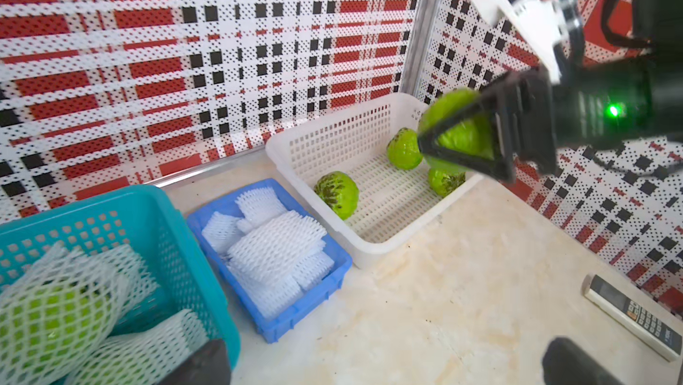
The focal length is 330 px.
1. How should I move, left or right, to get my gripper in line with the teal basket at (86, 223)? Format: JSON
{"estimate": "left"}
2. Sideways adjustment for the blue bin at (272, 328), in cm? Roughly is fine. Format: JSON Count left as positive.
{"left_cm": 12}
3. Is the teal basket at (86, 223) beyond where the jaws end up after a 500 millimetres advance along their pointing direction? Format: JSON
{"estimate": false}
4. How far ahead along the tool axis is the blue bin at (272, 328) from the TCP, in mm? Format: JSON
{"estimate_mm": 182}
